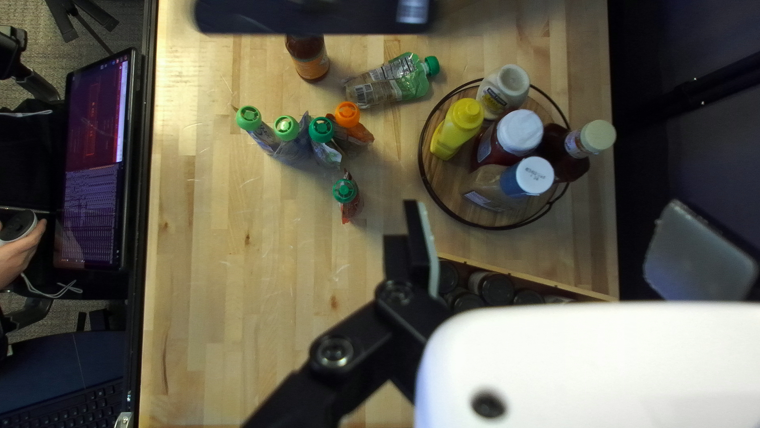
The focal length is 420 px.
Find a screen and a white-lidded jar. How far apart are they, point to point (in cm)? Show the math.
Screen: pixel (95, 159), depth ≈ 70.9 cm
White-lidded jar: pixel (494, 95), depth ≈ 55.6 cm
Gap across the image ≈ 64.0 cm
Depth gap = 70.9 − 55.6 = 15.3 cm
Total distance = √(gap across the image² + depth gap²) = √(64.0² + 15.3²) = 65.8 cm
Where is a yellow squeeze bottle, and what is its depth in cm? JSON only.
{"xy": [455, 131], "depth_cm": 55.5}
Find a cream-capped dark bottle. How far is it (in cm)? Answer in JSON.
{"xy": [591, 138], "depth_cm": 45.7}
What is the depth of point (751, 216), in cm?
62.9
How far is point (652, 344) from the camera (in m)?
0.080
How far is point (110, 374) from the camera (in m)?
0.849
